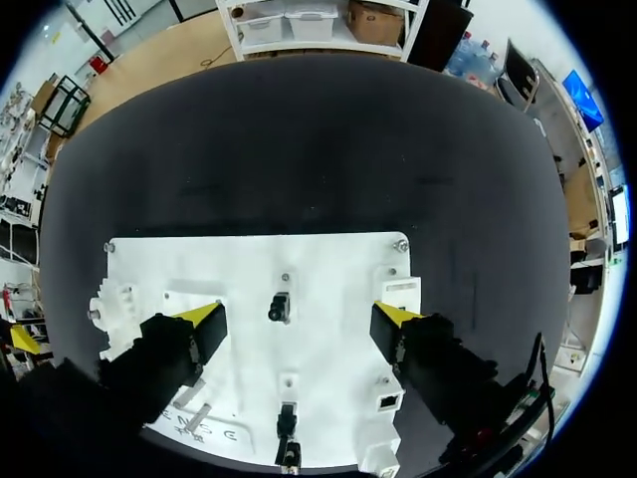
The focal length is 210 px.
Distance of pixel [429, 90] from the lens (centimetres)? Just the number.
17.7
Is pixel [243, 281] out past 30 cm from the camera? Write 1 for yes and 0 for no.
0
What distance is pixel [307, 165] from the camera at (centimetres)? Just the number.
16.4
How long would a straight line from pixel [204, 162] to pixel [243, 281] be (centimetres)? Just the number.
11.2
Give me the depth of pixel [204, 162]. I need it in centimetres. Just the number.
16.8
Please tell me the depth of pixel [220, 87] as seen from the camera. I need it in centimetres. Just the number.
18.4
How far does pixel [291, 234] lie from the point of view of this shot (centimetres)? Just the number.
15.6
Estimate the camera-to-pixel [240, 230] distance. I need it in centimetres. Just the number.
15.8
